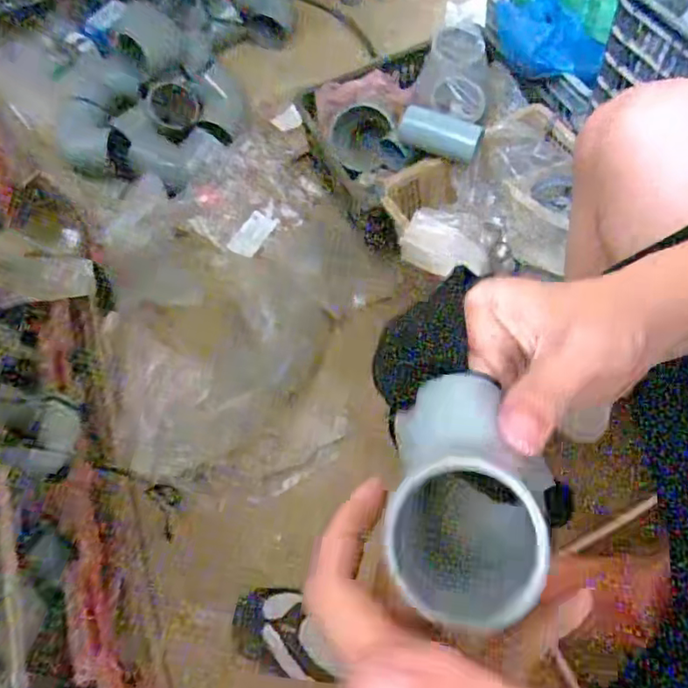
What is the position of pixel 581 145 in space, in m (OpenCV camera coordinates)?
(0.187, -0.156, 0.416)

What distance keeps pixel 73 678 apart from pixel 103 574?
0.12 meters

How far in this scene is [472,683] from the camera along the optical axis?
0.446ft

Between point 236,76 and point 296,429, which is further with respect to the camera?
point 236,76

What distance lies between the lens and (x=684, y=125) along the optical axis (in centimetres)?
35.6

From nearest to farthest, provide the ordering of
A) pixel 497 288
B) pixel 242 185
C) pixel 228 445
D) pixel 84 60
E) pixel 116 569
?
pixel 497 288, pixel 116 569, pixel 228 445, pixel 242 185, pixel 84 60

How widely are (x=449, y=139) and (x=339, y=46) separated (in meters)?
0.65

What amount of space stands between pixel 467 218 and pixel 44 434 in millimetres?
692

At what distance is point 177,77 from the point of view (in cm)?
117.2

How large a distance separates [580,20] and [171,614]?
1225 millimetres

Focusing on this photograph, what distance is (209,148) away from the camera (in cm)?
117.6

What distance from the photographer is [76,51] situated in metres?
1.35

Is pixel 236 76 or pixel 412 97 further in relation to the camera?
pixel 236 76

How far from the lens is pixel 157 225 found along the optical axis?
1100 millimetres

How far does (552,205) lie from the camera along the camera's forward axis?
0.81 meters

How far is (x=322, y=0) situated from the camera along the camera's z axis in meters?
1.37

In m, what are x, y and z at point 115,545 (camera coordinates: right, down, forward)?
(-0.308, 0.271, 0.921)

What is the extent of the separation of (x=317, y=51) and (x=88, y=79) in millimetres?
537

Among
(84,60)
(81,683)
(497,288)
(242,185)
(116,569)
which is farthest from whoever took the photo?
(84,60)

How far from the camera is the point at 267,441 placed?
1.02 meters

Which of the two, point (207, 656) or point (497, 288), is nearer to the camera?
point (497, 288)

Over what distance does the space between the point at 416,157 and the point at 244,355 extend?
441mm

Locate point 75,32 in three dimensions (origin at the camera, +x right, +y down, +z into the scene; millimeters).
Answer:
(-593, -711, 1325)
